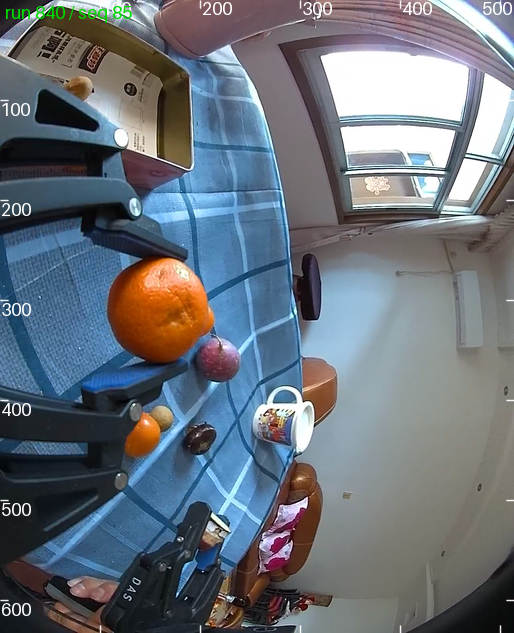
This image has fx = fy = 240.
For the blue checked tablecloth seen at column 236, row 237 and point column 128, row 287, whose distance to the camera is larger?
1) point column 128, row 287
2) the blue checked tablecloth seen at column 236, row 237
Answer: 2
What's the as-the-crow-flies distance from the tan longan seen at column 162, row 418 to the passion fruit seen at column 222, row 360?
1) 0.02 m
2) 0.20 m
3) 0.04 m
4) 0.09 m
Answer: 4
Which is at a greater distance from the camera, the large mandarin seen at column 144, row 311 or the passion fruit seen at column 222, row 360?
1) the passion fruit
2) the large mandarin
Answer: 1
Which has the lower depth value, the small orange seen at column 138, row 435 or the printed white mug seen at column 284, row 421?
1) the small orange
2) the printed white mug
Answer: 1
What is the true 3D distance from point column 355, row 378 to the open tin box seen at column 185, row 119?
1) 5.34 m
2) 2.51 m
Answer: 2
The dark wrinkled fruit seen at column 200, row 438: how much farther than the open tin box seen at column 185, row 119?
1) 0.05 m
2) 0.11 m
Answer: 1
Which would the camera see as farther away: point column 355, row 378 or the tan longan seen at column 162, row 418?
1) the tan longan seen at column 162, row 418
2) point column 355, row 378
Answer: 2
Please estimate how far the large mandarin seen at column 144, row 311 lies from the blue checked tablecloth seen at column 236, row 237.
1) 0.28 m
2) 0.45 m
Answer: 1
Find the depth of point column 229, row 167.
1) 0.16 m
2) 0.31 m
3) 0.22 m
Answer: 2
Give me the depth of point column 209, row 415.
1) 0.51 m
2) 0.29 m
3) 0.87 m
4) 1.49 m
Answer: 2
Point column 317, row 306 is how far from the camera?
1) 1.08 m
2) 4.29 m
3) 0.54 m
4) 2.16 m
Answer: 4
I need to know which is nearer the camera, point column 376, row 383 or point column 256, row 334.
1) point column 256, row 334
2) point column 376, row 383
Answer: 1
